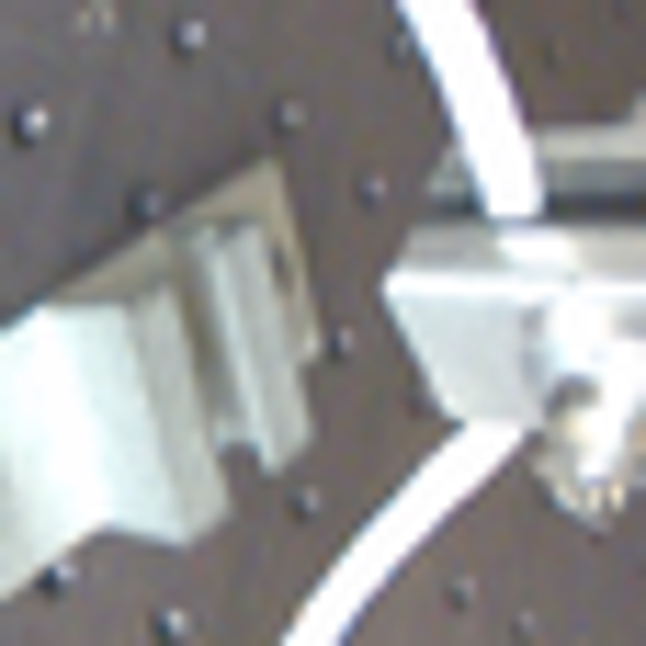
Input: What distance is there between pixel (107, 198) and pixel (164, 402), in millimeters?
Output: 38
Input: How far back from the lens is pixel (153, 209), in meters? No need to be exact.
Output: 0.21
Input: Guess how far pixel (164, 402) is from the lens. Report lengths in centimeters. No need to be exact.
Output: 17
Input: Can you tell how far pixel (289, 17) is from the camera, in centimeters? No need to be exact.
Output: 23
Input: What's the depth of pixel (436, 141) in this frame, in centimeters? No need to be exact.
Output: 26
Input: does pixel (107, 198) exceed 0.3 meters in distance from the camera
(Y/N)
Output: N.
